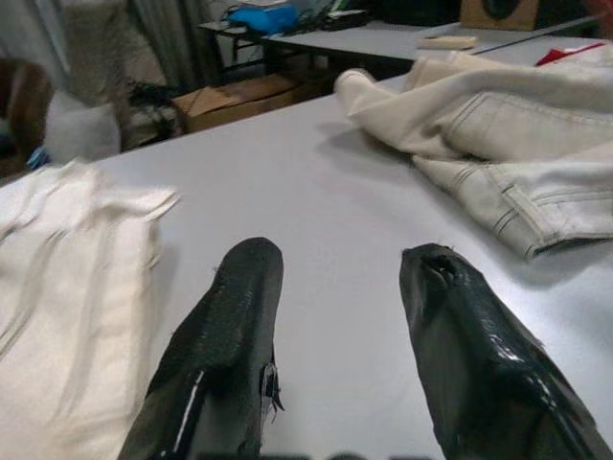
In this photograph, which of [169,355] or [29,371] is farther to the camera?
[29,371]

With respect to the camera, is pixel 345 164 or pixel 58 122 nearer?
pixel 345 164

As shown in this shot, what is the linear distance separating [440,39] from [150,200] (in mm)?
737

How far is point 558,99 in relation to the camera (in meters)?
0.349

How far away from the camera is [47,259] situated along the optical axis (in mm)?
250

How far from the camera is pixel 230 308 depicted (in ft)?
0.221

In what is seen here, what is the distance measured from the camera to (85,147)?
0.974 meters

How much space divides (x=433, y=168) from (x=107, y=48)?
0.976 meters

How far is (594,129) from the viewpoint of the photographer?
330 mm

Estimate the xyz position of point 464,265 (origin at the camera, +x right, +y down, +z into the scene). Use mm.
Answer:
(31, 7, 79)

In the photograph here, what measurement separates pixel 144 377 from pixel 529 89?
389 mm

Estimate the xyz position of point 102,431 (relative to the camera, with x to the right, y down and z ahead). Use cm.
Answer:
(-8.5, 8.1, 15.6)

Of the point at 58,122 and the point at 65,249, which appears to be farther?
the point at 58,122

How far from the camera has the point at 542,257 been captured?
10.24 inches

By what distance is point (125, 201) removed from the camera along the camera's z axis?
343mm

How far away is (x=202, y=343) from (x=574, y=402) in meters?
0.058

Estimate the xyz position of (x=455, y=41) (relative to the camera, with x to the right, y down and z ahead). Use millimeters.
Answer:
(303, -398, 802)

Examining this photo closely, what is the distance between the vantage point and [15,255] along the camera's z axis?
0.248 m

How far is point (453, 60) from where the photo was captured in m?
0.587

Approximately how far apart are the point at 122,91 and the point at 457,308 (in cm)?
114.5

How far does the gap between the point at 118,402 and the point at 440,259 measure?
15.9 cm

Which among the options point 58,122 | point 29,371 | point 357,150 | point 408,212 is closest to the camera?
point 29,371

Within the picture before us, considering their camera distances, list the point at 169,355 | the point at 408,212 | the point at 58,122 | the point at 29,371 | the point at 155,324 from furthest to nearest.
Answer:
the point at 58,122 > the point at 408,212 > the point at 155,324 > the point at 29,371 > the point at 169,355
